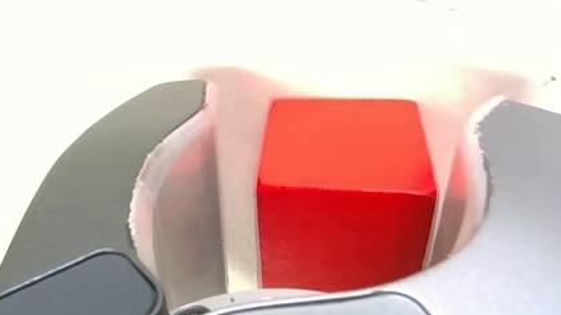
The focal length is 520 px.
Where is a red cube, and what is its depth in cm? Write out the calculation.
Pixel: (344, 189)
Endpoints: (257, 195), (435, 195)
Apparent size = 435 − 257 = 178 px
Actual size ≈ 3.7 cm
Depth = focal length × actual size / apparent size = 520 × 3.7 / 178 = 10.8 cm
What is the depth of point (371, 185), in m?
0.11
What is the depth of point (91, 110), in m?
0.17
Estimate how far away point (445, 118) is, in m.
0.14
